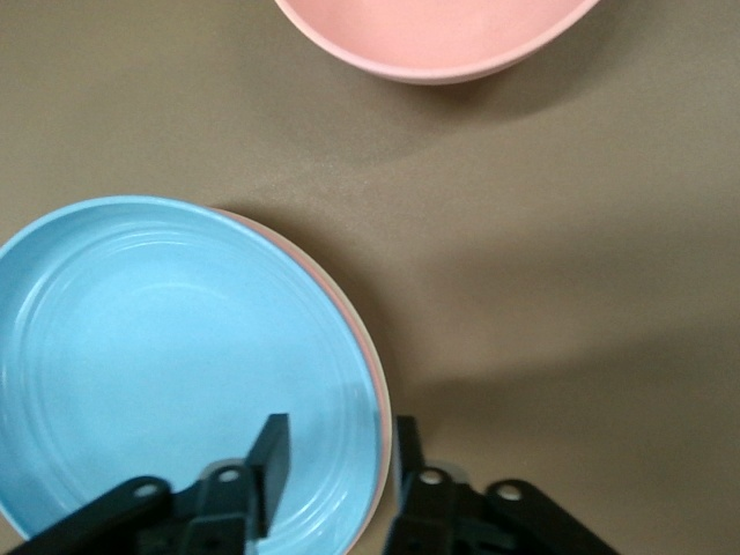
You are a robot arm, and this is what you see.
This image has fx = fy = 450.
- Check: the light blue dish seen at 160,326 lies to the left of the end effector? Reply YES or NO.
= YES
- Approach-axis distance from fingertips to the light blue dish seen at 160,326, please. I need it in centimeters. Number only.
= 6.4
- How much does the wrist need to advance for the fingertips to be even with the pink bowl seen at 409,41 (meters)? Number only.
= 0.037
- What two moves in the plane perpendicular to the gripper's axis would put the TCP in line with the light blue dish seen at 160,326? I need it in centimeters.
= left by 9.5 / up by 2.9
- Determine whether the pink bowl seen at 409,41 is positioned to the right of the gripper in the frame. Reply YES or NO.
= YES
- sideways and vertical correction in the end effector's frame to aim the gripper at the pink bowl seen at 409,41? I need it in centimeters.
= right by 2.6 / up by 15.4
